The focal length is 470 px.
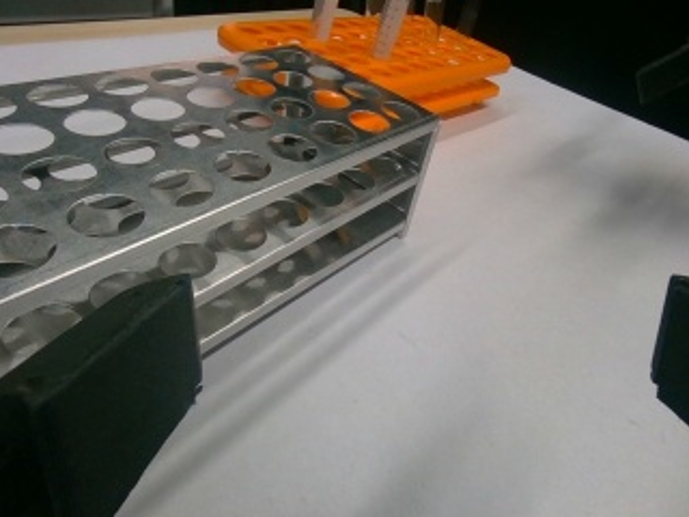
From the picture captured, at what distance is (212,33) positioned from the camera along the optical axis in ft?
1.524

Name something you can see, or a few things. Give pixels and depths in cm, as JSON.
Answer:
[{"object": "orange rack", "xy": [395, 61], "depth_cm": 35.4}, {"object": "empty metal tube rack", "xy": [145, 194], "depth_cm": 14.0}]

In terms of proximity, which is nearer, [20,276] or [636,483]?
[20,276]

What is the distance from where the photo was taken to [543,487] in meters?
0.169

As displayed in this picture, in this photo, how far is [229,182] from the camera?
152 millimetres

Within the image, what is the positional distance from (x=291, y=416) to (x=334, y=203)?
0.087 m

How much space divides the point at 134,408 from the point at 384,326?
15.5cm

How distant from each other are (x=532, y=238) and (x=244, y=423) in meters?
0.213

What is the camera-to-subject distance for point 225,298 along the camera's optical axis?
0.190 meters

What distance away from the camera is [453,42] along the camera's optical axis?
1.414ft

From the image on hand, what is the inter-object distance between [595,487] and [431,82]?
0.289m

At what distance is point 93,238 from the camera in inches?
4.91

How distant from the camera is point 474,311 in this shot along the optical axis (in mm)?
234

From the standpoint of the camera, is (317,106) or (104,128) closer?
(104,128)

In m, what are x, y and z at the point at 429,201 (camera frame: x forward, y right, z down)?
(0.304, 0.056, -0.037)

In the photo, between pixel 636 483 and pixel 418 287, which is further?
pixel 418 287

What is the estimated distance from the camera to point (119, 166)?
14.8 centimetres

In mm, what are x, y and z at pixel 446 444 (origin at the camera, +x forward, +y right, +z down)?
(177, 40, 72)
